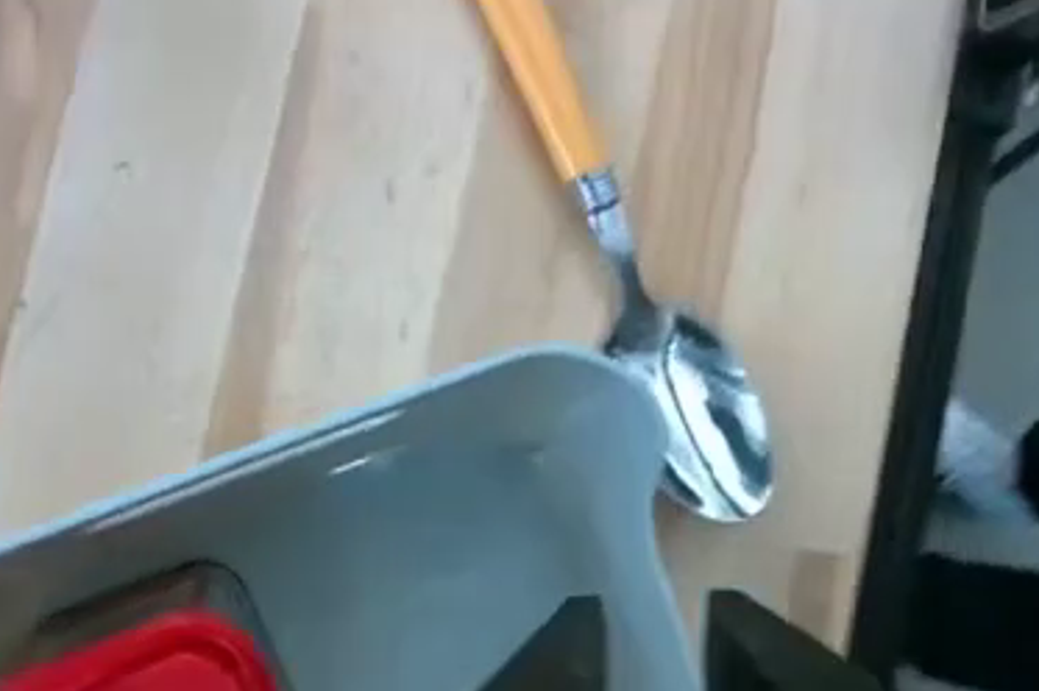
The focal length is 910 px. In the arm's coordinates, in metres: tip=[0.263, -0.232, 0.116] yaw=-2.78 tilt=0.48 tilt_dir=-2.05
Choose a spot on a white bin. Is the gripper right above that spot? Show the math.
White bin: pixel (419, 519)
Spot straight below the gripper: (433, 533)
Error right in the picture ≈ -0.003 m
Error up in the picture ≈ 0.003 m
Picture right, in the arm's axes = (cos(yaw), sin(yaw)) = (cos(-2.78), sin(-2.78)) = (-0.935, -0.354)
Picture up, in the arm's axes = (-sin(yaw), cos(yaw)) = (0.354, -0.935)
Move = error right · picture right + error up · picture up = -0.003 · (-0.935, -0.354) + 0.003 · (0.354, -0.935) = (0.004, -0.002) m
Target = tip + move = (0.263, -0.232) + (0.004, -0.002) = (0.267, -0.234) m
Distance to move = √(0.004² + (-0.002)²) = 0.004 m
Lined up (within 0.02 m)? 0.004 < 0.02, so yes
